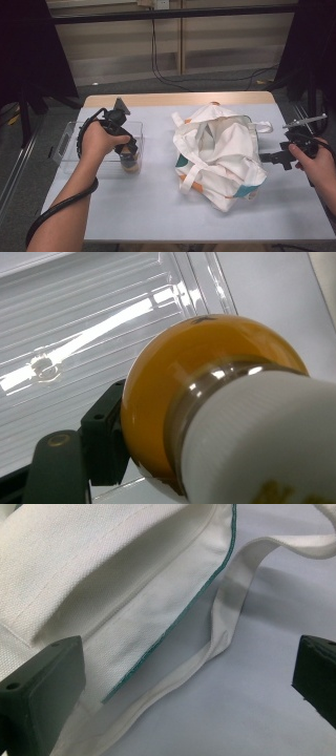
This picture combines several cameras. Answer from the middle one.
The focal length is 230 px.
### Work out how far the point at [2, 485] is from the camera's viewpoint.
7.5 cm

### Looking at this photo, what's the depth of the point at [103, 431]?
8.4 cm

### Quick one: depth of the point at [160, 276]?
18.7 cm

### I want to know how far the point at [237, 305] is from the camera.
19.4 cm

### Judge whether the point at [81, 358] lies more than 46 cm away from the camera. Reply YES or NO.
NO

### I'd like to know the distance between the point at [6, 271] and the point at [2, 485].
16.8 cm

